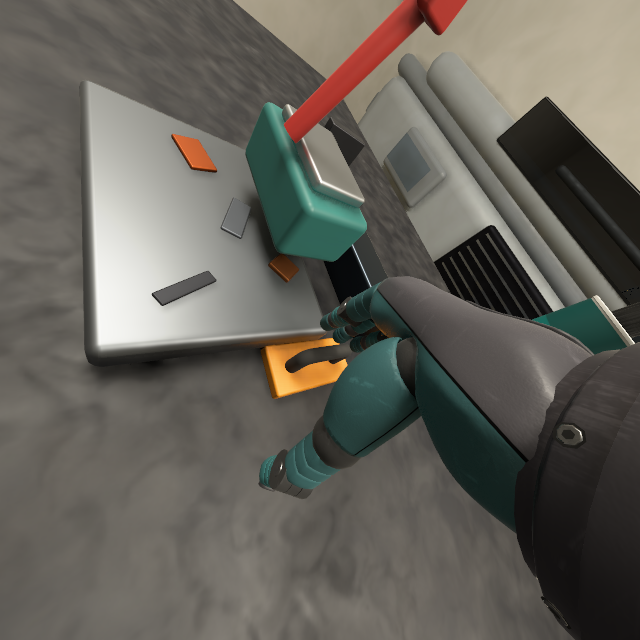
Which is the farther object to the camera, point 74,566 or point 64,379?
point 64,379

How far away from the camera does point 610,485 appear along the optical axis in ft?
0.102

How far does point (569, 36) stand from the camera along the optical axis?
1531 millimetres

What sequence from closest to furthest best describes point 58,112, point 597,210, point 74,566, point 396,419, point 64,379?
point 396,419, point 74,566, point 64,379, point 58,112, point 597,210

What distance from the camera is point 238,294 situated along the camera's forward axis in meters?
0.221

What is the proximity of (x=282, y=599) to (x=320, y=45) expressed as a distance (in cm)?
372.8

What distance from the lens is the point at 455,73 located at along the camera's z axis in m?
1.854

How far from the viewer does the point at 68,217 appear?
0.194 m

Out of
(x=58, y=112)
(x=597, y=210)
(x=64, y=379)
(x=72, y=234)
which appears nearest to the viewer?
(x=64, y=379)

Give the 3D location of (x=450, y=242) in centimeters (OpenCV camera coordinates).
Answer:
(103.0, -61.1, 191.4)

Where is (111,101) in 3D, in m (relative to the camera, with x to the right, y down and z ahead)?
(-0.200, -0.209, 0.232)

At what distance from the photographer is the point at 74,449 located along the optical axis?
0.142 metres

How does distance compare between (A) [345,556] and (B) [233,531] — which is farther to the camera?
(A) [345,556]

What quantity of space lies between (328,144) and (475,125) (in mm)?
2271

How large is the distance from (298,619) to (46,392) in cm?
22.3

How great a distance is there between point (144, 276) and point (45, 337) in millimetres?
68

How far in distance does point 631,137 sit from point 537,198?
49.5 cm

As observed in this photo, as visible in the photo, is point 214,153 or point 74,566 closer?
point 74,566

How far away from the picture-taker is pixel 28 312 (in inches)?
6.15

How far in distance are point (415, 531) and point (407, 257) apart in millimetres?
513

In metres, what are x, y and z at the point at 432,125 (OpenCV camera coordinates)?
(0.947, -1.637, 2.042)

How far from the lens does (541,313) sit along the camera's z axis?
1.493 meters

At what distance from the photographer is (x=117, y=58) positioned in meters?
0.305
